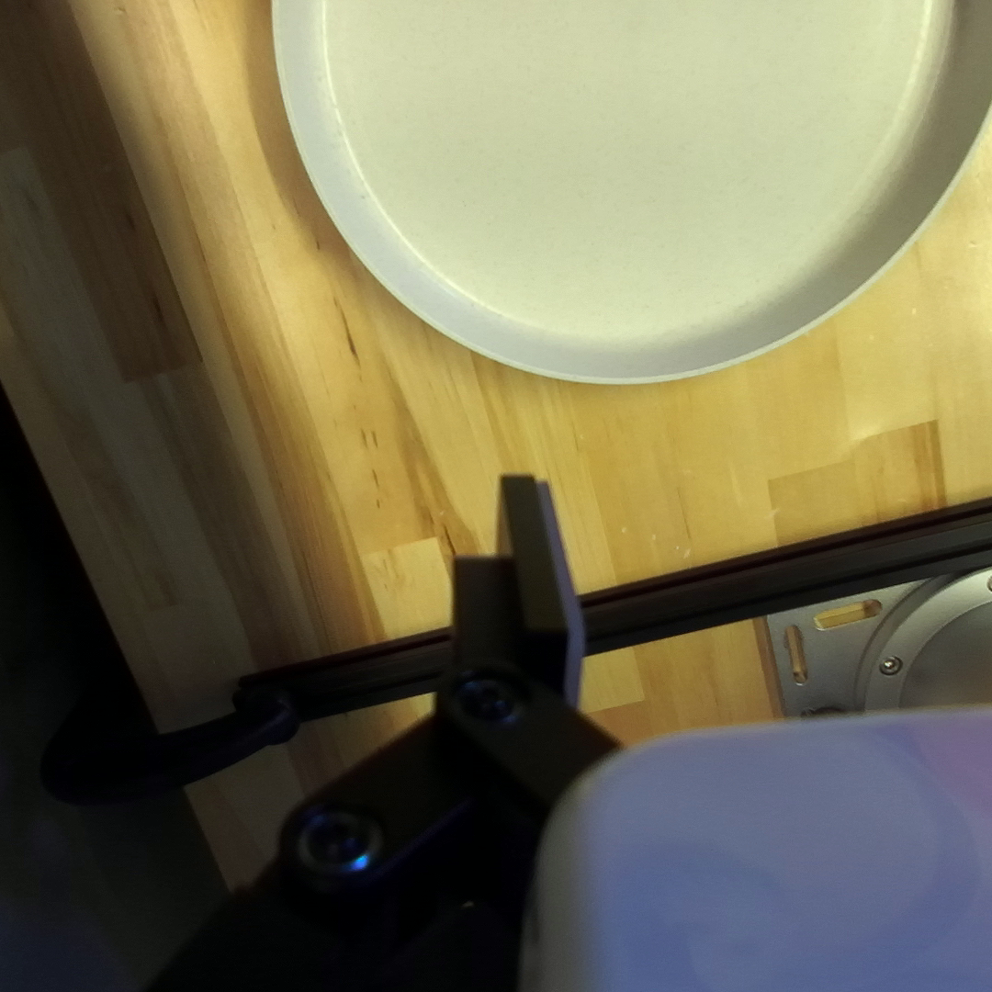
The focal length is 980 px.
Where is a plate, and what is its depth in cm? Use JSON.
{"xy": [627, 177], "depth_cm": 36.1}
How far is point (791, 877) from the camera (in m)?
0.07
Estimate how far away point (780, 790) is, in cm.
7.3
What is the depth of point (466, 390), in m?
0.40
